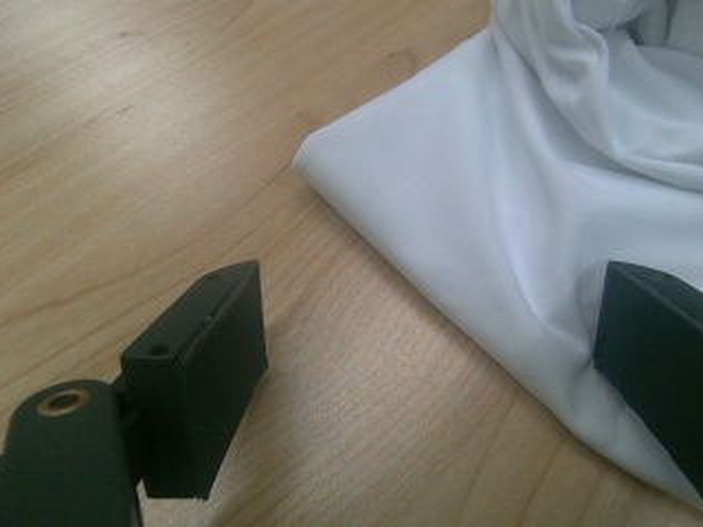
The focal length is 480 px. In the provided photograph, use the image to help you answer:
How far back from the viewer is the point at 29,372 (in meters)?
0.11

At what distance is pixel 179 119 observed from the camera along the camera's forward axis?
0.15 metres

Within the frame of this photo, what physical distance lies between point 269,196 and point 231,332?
6.0cm

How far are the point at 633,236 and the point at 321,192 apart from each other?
0.07m

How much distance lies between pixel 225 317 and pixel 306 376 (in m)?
0.04

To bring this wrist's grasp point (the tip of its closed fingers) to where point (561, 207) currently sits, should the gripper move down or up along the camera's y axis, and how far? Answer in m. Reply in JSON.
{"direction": "up", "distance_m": 0.019}

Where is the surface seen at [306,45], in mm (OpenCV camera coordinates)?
(-15, -74, 162)

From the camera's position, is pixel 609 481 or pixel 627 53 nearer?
pixel 609 481

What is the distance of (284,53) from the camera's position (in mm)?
160

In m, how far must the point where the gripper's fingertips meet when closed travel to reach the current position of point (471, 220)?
0.02

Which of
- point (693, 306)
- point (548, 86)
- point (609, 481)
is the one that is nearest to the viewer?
point (693, 306)

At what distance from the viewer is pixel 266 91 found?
0.15m

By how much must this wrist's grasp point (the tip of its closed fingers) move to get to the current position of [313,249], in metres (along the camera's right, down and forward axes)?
(-0.028, -0.011, 0.009)

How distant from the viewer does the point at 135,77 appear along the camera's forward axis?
158 mm

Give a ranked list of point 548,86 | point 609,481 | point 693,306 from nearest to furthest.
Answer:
point 693,306
point 609,481
point 548,86

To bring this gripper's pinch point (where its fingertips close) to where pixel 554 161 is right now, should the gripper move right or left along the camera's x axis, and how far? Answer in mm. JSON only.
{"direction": "right", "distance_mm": 25}

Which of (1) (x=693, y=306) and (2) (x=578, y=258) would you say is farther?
(2) (x=578, y=258)

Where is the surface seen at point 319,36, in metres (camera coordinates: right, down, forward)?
(-0.011, -0.078, 0.164)

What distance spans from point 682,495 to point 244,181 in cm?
12.0

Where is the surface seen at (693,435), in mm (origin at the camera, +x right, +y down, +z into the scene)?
(48, 24, 63)

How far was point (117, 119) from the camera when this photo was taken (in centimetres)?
14.9

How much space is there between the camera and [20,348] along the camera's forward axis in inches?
4.46

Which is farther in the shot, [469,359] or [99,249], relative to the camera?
[99,249]

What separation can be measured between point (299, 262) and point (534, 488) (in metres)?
0.07

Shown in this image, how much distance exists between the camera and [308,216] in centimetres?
12.6

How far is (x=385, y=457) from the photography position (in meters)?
0.10

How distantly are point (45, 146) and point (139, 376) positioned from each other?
0.11 meters
